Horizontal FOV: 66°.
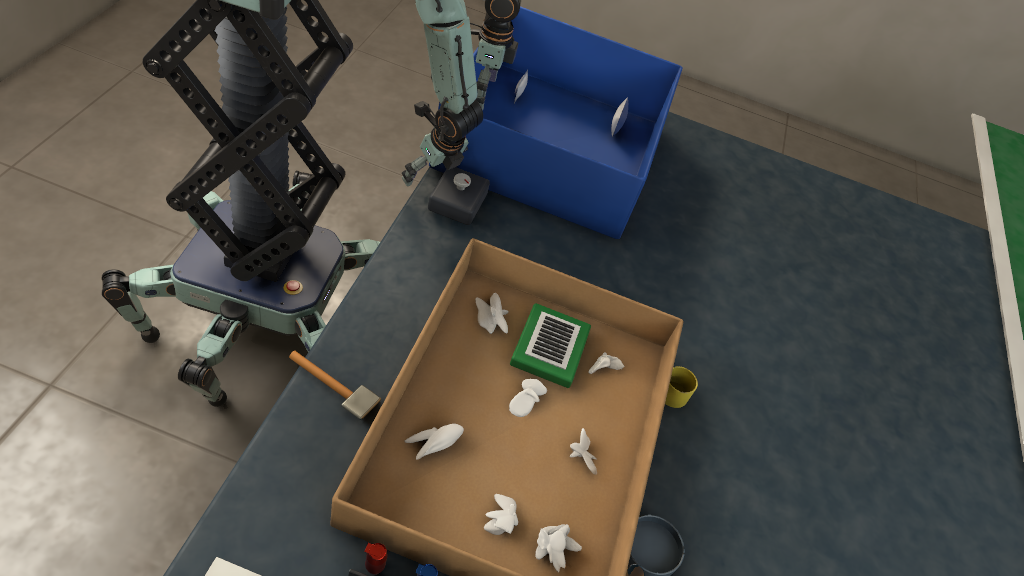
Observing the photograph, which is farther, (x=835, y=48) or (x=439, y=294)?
(x=835, y=48)

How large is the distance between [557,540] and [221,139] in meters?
1.079

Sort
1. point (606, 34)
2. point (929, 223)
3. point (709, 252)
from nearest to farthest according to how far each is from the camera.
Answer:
1. point (709, 252)
2. point (929, 223)
3. point (606, 34)

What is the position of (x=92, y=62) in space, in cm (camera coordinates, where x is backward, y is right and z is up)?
(-285.8, -151.2, 81.3)

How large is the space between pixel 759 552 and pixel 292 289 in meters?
1.263

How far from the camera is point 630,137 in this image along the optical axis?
2.005m

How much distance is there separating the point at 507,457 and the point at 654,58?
3.611ft

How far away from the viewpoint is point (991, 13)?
10.035 feet

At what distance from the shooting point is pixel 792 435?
4.950 ft

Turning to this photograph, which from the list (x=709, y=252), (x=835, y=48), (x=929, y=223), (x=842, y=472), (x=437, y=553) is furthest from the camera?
(x=835, y=48)

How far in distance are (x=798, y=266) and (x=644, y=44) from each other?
2.052 m

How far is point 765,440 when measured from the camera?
1.488 m

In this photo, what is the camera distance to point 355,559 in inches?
46.82

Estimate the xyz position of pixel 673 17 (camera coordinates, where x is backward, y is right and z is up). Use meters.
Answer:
(-3.460, 0.705, 1.180)

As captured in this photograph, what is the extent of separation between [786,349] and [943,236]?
0.692 m

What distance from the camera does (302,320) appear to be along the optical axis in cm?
200.3

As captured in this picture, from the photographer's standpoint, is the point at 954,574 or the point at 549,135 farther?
the point at 549,135

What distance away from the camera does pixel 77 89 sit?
2.752 meters

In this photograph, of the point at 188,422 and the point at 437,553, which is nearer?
the point at 437,553

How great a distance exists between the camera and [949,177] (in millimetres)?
3532

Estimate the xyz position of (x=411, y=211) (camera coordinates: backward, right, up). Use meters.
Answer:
(-1.685, -0.214, 0.163)

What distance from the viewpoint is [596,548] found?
127.4cm

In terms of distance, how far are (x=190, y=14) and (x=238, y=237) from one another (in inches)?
25.49
